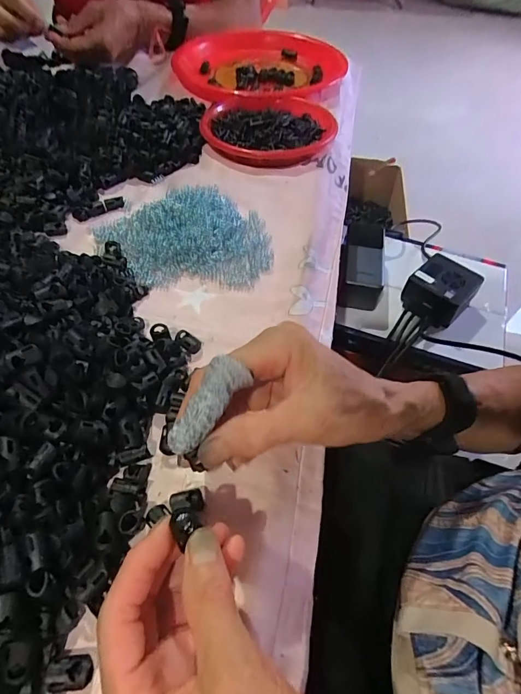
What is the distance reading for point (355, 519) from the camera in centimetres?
40.9

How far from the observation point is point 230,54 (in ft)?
2.369

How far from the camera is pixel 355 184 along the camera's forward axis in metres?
1.250

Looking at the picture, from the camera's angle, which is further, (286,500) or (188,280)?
(188,280)

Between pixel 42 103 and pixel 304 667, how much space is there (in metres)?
0.641

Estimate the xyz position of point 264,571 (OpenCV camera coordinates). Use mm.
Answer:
(2, 130, 237)

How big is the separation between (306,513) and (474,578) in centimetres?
10.5

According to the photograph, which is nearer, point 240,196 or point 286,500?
point 286,500

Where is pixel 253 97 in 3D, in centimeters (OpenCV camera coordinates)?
(-0.9, -33.9, 55.8)

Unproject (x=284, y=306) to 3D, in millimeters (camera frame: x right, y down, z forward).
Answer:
(20, -34, 351)

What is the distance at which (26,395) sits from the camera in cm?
24.0

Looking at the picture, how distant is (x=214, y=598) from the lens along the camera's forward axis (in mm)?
172

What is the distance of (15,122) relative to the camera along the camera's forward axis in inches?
19.62

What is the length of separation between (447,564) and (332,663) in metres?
0.164

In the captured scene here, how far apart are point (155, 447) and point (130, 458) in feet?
0.067

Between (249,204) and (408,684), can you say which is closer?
(408,684)

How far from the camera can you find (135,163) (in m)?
0.456

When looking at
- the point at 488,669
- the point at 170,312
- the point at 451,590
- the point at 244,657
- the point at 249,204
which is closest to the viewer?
the point at 244,657

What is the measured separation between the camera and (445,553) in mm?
282

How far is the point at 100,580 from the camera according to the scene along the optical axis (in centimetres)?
21.5

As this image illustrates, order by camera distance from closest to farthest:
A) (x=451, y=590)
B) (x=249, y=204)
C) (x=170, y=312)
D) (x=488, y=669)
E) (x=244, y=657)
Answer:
(x=244, y=657) < (x=488, y=669) < (x=451, y=590) < (x=170, y=312) < (x=249, y=204)

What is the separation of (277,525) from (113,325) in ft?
0.602

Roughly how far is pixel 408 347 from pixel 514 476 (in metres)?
0.230
